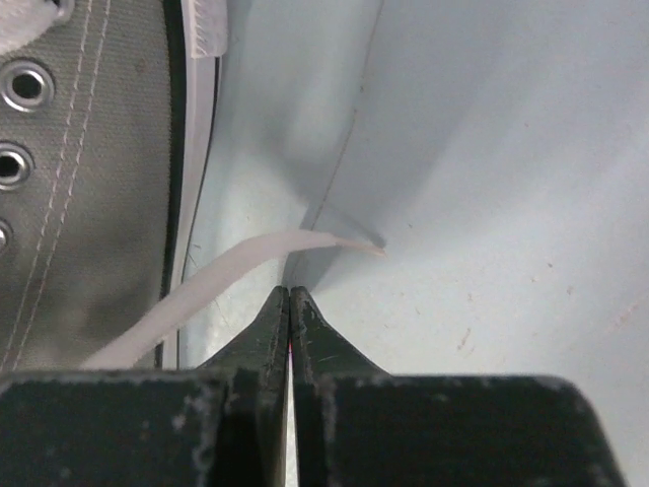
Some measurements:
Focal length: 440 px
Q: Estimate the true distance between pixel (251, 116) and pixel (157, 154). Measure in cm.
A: 3.6 centimetres
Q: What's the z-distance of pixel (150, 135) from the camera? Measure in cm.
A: 9.8 centimetres
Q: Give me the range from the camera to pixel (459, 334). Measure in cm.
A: 16.3 centimetres
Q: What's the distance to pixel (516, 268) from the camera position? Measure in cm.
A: 15.2 centimetres
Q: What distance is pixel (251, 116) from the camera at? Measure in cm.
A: 12.8 centimetres
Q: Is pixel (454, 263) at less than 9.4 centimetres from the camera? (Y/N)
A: N
